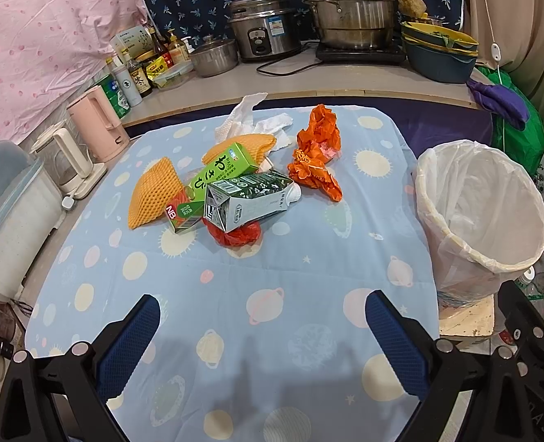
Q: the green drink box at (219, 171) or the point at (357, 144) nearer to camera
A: green drink box at (219, 171)
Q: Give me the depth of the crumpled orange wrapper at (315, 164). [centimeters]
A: 34.2
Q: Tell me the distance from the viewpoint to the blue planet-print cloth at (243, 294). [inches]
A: 11.2
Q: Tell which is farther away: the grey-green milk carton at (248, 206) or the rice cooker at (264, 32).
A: rice cooker
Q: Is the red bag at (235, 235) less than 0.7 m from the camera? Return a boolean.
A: True
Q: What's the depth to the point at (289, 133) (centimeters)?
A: 47.1
